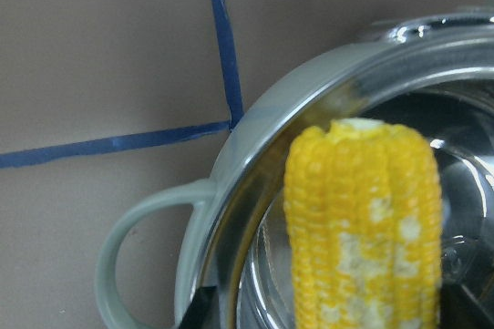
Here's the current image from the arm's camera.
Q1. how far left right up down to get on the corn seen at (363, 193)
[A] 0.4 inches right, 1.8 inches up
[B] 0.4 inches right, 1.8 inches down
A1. A

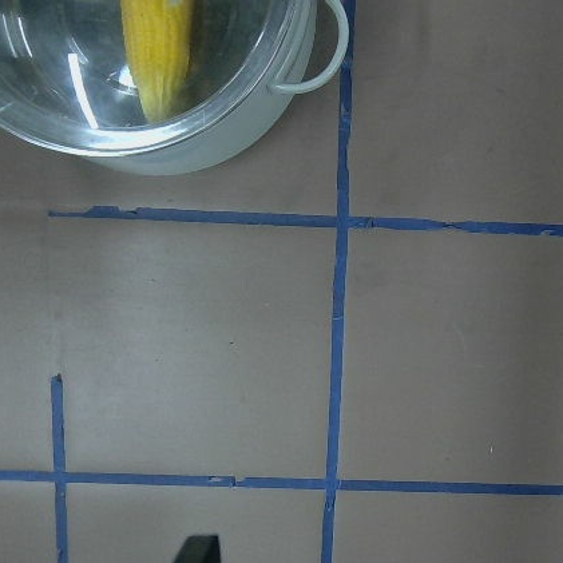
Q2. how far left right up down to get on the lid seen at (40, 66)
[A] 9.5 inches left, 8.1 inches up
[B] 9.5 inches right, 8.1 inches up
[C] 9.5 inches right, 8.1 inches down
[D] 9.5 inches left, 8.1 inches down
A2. A

